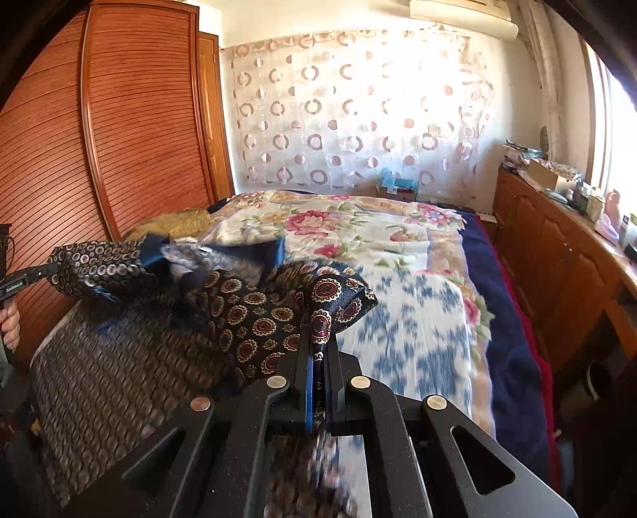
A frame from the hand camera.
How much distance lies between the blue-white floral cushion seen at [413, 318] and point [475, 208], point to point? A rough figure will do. About 1.94 metres.
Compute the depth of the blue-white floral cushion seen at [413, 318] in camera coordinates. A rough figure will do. About 0.26 metres.
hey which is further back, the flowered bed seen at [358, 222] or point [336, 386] The flowered bed seen at [358, 222].
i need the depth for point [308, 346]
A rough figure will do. About 0.10 metres.
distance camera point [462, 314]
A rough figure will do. About 0.26 metres.
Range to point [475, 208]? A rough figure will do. About 1.69 metres.
